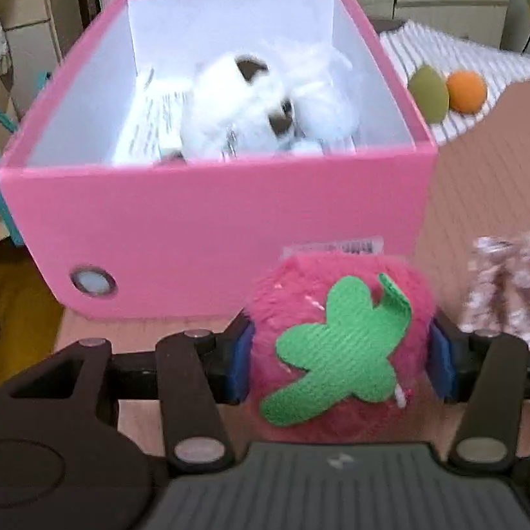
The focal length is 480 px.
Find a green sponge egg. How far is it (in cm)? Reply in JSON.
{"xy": [427, 85], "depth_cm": 40.7}
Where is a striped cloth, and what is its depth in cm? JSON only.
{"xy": [416, 44], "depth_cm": 54.6}
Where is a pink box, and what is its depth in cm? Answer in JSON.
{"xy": [147, 241], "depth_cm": 21.3}
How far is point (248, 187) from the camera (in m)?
0.20
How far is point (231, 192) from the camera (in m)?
0.20
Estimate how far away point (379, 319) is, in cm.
12.1
